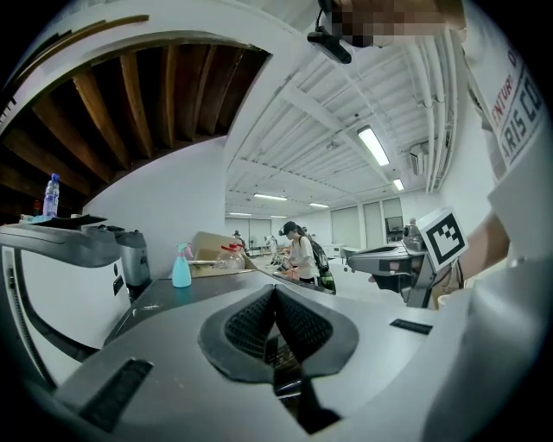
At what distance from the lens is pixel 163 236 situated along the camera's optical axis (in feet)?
4.002

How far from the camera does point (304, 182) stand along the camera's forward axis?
140.50 inches

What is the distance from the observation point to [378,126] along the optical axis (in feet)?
4.589

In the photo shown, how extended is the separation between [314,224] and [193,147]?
481.0cm

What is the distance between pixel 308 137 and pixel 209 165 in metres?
1.598

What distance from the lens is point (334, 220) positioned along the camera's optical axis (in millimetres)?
4927

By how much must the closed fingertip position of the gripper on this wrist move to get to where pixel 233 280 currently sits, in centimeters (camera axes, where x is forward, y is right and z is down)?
(49.7, -20.7, 24.0)

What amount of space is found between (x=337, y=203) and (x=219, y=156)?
444.3 centimetres

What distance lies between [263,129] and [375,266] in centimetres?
215.1

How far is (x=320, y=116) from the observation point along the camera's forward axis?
1.258 meters

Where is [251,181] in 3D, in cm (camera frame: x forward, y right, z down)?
(354.6, -61.2, -111.8)

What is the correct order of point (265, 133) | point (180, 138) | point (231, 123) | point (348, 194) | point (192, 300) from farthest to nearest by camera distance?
1. point (348, 194)
2. point (265, 133)
3. point (231, 123)
4. point (180, 138)
5. point (192, 300)

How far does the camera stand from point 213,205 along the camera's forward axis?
1.732 meters

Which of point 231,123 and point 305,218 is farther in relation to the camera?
point 305,218

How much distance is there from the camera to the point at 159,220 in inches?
47.08

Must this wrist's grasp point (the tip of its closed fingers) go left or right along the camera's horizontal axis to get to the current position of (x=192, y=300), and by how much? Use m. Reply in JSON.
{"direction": "left", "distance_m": 0.280}

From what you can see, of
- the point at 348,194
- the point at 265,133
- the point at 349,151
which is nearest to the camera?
the point at 265,133

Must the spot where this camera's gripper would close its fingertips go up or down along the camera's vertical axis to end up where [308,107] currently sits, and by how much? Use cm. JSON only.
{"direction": "up", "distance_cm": 130.9}

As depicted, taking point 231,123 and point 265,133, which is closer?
point 231,123

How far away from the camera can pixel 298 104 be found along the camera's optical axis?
3.630 ft

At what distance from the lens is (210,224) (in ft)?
5.491

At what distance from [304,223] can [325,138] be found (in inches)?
154.08

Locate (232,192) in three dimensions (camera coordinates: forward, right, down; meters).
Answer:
(4.214, -1.366, -0.959)

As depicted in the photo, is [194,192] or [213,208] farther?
[213,208]

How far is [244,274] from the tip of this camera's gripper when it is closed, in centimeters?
68.1

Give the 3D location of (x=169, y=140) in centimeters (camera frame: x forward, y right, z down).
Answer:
(105.8, -112.5, -88.3)

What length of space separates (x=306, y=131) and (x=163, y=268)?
2682 millimetres
